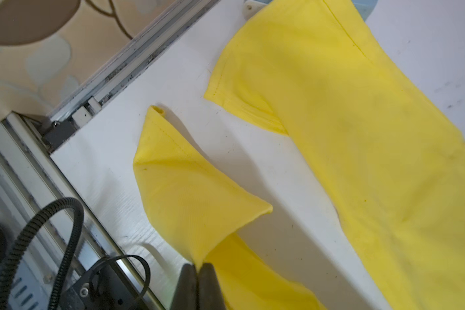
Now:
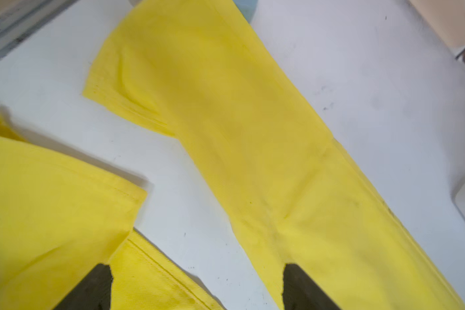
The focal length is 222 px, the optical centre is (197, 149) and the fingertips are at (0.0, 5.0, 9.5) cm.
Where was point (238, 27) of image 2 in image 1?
[352, 28]
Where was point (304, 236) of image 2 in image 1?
[425, 244]
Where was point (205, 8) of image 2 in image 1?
[319, 12]
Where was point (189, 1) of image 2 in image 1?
[305, 8]
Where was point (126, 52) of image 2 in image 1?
[242, 60]
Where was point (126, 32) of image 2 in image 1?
[242, 42]
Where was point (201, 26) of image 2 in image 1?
[312, 29]
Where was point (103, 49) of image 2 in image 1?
[221, 59]
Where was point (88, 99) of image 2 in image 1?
[208, 101]
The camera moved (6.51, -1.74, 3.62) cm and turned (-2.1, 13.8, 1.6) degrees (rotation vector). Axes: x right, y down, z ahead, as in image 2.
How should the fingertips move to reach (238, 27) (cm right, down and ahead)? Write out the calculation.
Match in image 1: (352, 28)
Lens distortion: small
Corrected for the turn = (352, 28) rotated by (2.1, -13.8, -1.6) degrees = (282, 30)
Shift in x = 282 - 238 = 44 px
Pixels from centre = 282 - 197 = 85 px
Depth = (focal length * move right - pixels from centre * move ahead) / shift = (222 * 6.51 - 85 * 3.62) / 44 = (1445.22 - 307.7) / 44 = 1137.52 / 44 = 25.9 cm
Right of the camera ≈ 4.7 cm
Down from the camera ≈ -13.3 cm
From the fingertips = (right, down, depth) - fingertips = (4.7, -13.3, 25.9) - (0.0, 5.0, 9.5) = (4.7, -18.3, 16.4) cm
Is that point where the fingertips would close? no
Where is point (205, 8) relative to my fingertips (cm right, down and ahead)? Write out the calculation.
Match in image 1: (319, 12)
Lens distortion: small
Corrected for the turn = (319, 12) rotated by (2.1, -13.8, -1.6) degrees = (255, 11)
Shift in x = 255 - 205 = 50 px
Pixels from centre = 255 - 197 = 58 px
Depth = (focal length * move right - pixels from centre * move ahead) / shift = (222 * 6.51 - 58 * 3.62) / 50 = (1445.22 - 209.96) / 50 = 1235.26 / 50 = 24.7 cm
Right of the camera ≈ 0.8 cm
Down from the camera ≈ -14.7 cm
From the fingertips = (right, down, depth) - fingertips = (0.8, -14.7, 24.7) - (0.0, 5.0, 9.5) = (0.8, -19.7, 15.2) cm
Is that point where the fingertips would close? no
